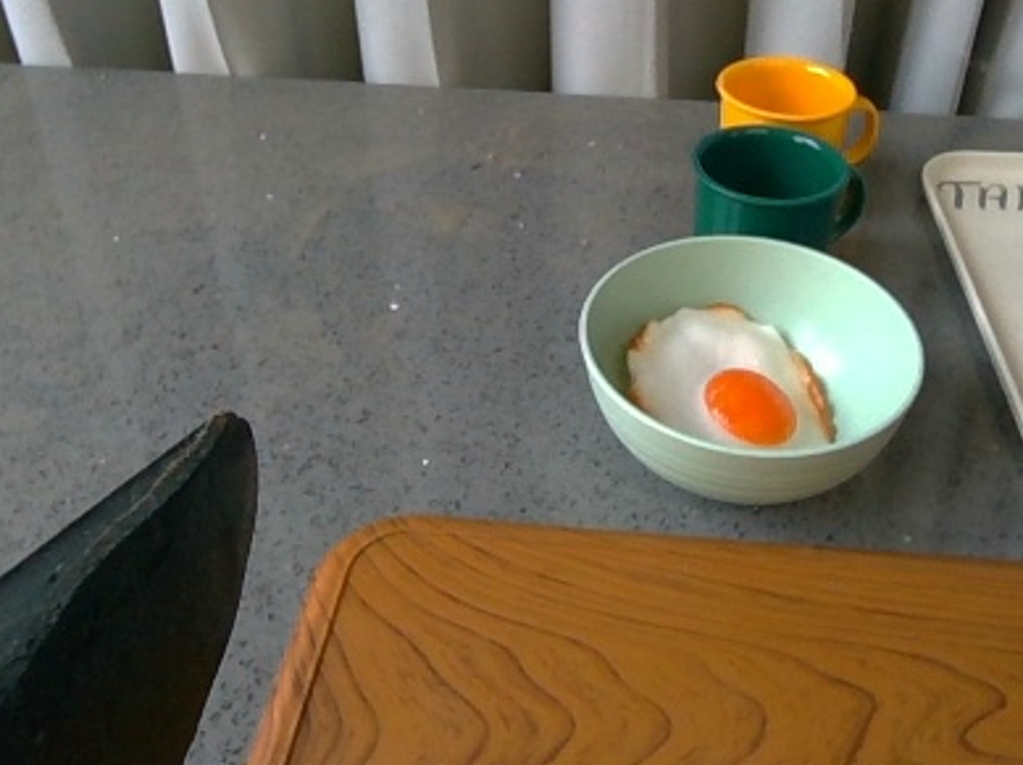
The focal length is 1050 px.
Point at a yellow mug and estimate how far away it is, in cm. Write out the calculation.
Location: (777, 90)
Opposite edges: (716, 79), (879, 123)
Size in pixels = √((879 − 716)² + (123 − 79)²) = 169 px
True size ≈ 9.7 cm
Distance from the camera = focal length × true size ÷ size in pixels = 1050 × 9.7 ÷ 169 = 60.3 cm
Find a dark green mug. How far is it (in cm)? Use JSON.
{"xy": [771, 177], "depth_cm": 53.0}
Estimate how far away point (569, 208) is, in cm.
59.1
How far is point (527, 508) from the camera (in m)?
0.40
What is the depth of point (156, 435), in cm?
43.5
